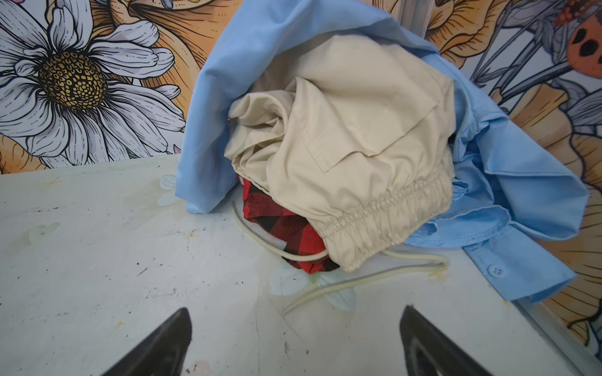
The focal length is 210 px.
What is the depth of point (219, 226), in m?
0.27
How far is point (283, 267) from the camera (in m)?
0.22
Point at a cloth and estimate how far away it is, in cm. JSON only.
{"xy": [287, 226], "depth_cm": 23.1}
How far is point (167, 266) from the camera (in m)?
0.23
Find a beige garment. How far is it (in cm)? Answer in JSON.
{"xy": [343, 128], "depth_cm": 18.5}
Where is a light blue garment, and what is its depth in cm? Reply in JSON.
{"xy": [515, 187], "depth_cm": 21.4}
